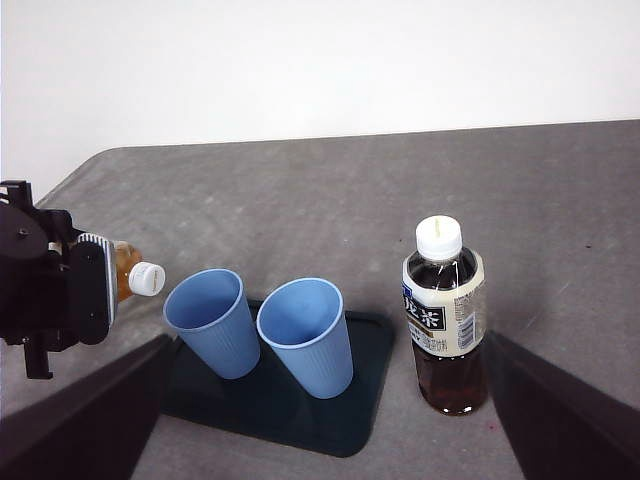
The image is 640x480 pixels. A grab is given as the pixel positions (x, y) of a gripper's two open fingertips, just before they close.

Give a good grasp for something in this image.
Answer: [[263, 348], [349, 309]]

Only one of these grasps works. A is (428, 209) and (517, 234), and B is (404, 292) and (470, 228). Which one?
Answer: B

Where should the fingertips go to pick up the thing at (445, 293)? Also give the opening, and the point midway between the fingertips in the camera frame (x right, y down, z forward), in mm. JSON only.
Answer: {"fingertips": [[394, 286], [500, 248]], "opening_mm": 81, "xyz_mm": [86, 21, 323]}

